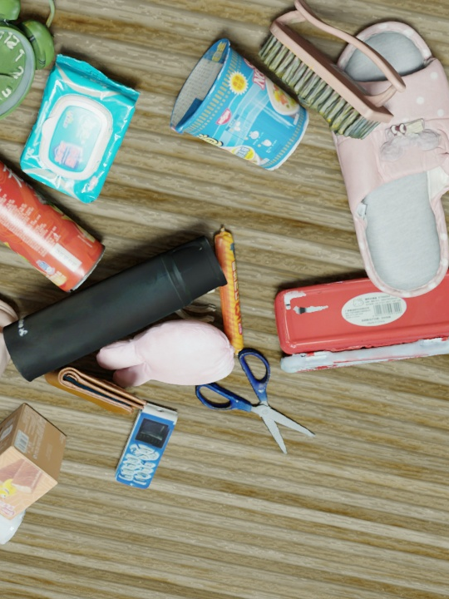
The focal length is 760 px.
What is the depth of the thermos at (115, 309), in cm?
84.0
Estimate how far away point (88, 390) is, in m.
0.883
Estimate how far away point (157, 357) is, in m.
0.867
